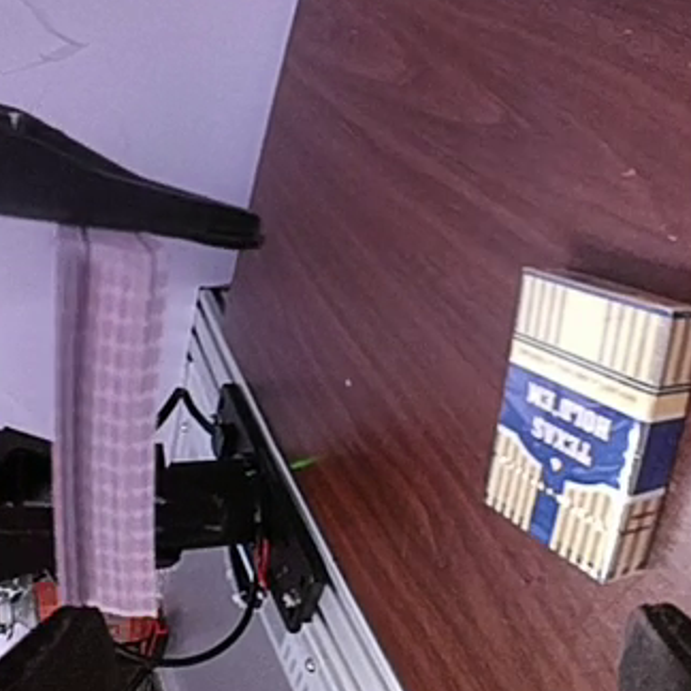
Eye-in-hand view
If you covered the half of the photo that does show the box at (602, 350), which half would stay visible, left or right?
left
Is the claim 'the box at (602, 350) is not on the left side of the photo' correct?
yes
